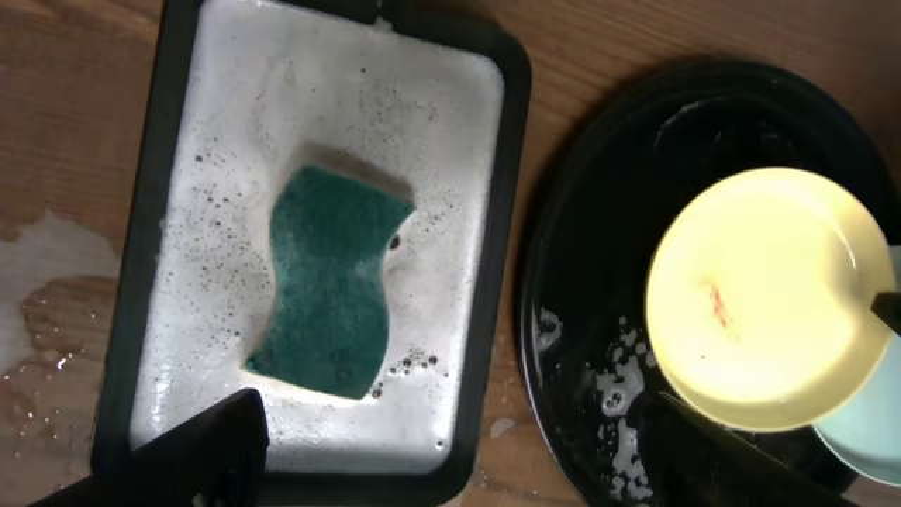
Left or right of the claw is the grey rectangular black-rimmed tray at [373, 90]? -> Left, no doubt.
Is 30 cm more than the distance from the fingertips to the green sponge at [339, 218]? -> yes
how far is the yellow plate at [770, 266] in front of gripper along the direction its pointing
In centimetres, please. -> 22.8 cm or so.
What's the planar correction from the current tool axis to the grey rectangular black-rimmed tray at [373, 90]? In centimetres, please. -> It's 4.7 cm left and 4.1 cm up in the gripper's frame.
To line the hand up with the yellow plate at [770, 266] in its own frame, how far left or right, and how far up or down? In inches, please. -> The in-plane displacement from the gripper axis to the yellow plate at [770, 266] amounts to 9.2 in right and 3.3 in down.
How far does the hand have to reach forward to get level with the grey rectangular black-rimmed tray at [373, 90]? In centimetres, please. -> Roughly 20.8 cm ahead of the tips.
